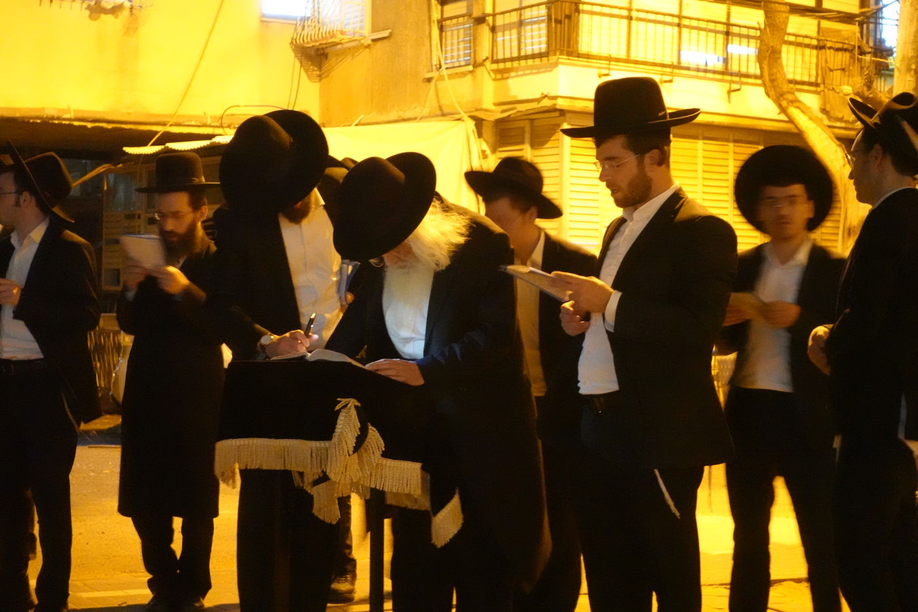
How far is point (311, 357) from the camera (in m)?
4.980
